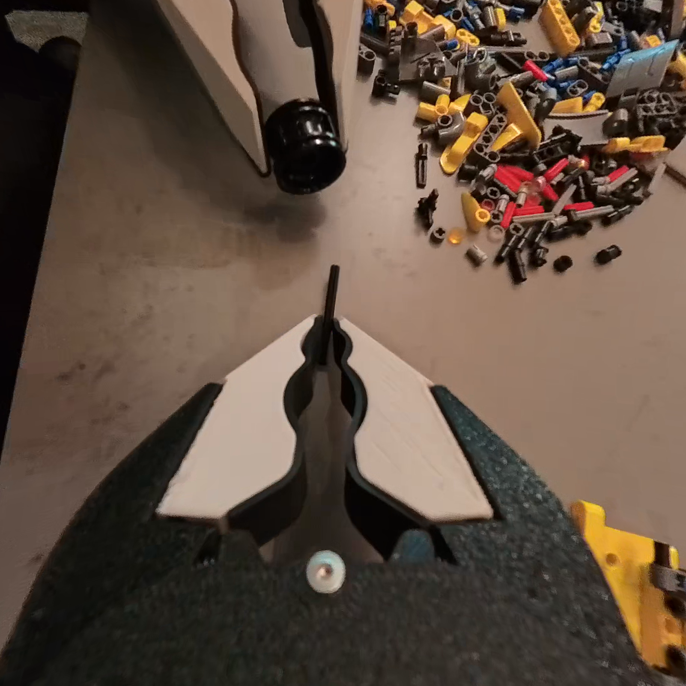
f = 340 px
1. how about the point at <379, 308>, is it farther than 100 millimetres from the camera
Yes.
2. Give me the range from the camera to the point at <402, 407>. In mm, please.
The depth is 88 millimetres.
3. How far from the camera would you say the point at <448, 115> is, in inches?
Looks like 7.5 inches.
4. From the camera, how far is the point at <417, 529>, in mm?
Maybe 64 millimetres.
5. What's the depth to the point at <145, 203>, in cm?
That's 16.6 centimetres.
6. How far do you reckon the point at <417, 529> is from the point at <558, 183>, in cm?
~20.1 centimetres
